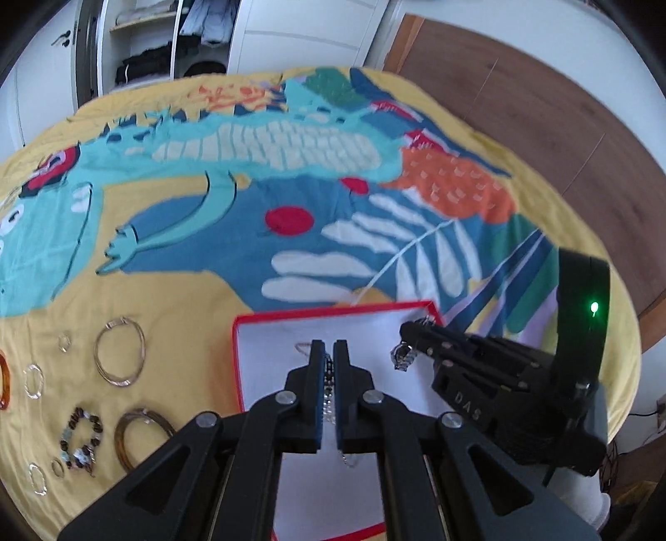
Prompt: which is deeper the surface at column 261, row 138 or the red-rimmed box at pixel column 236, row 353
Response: That's the surface at column 261, row 138.

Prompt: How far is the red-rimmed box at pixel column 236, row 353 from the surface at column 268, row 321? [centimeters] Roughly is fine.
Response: Roughly 4 cm.

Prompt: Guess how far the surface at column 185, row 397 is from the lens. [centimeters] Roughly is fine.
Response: I'd say 18 cm.

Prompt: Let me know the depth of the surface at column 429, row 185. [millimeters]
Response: Estimated at 432 mm.

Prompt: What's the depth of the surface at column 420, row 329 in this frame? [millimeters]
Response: Estimated at 182 mm.

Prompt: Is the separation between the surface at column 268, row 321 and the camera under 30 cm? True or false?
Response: True.

